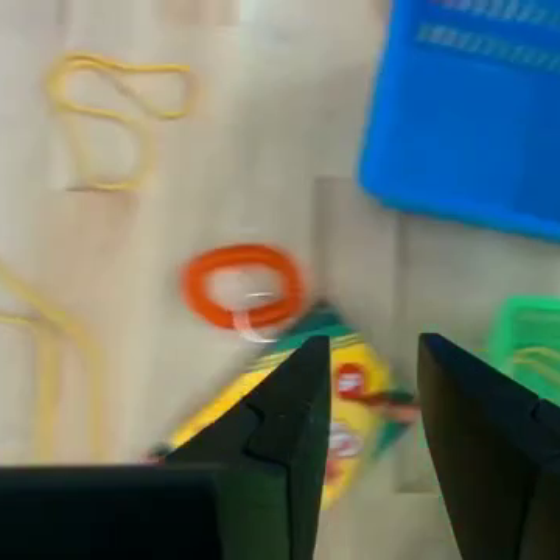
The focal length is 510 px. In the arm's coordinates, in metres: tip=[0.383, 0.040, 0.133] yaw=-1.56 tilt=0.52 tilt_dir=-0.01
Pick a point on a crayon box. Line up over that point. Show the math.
Crayon box: at (347, 414)
Where the gripper would land: (355, 365)
Error right in the image ≈ -0.003 m
Error up in the image ≈ -0.023 m
Image right, in the arm's axes = (cos(yaw), sin(yaw)) = (cos(-1.56), sin(-1.56)) = (0.011, -1.000)
Image up, in the arm's axes = (-sin(yaw), cos(yaw)) = (1.000, 0.011)
Move = error right × image right + error up × image up = -0.003 × (0.011, -1.000) + (-0.023) × (1.000, 0.011) = (-0.023, 0.003) m
Goal = tip + move = (0.383, 0.040) + (-0.023, 0.003) = (0.360, 0.043) m
Distance to move = √((-0.023)² + 0.003²) = 0.023 m
Lined up to begin with (within 0.02 m)? 0.023 ≥ 0.02, so no
